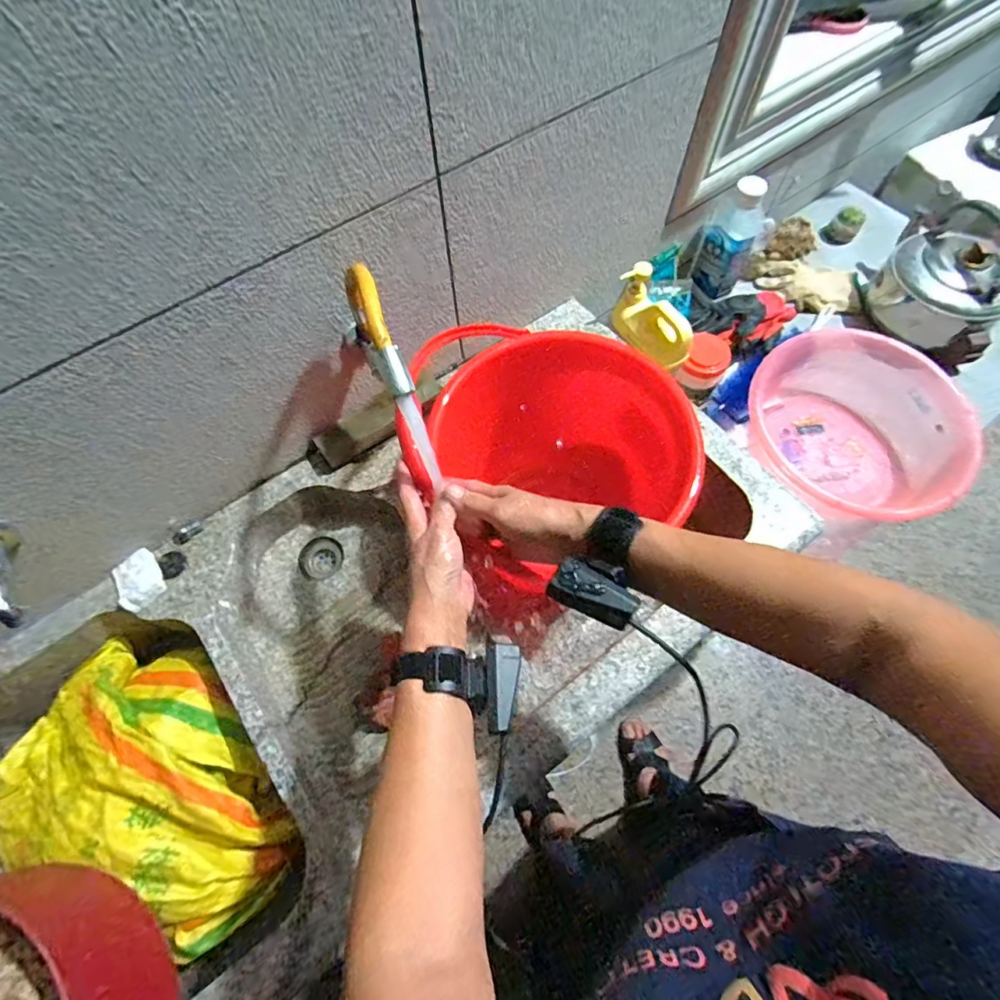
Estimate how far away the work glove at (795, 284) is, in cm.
106.6
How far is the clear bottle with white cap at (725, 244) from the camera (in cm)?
95.8
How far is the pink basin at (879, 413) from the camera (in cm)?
85.8
